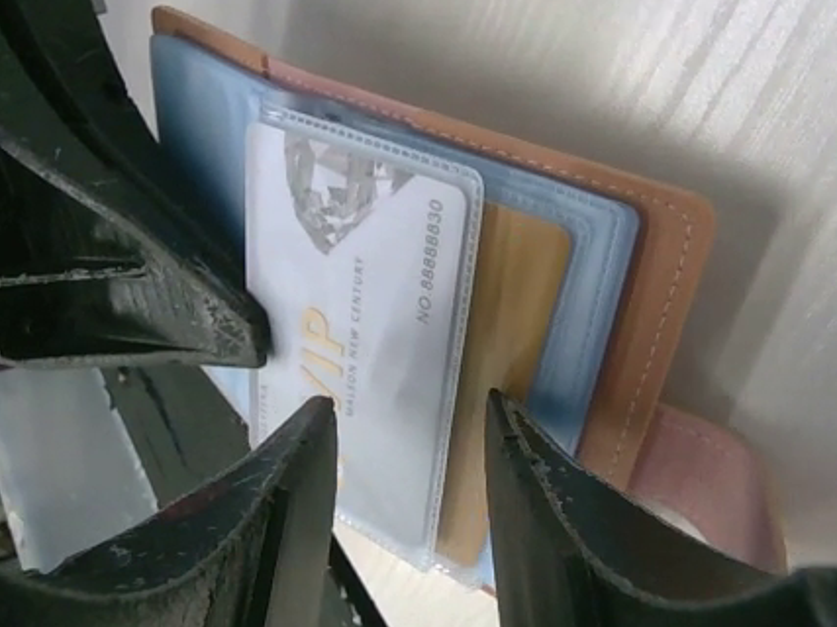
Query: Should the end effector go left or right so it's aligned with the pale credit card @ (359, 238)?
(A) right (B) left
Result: (B)
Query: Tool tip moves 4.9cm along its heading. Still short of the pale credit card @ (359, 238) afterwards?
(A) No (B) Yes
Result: (A)
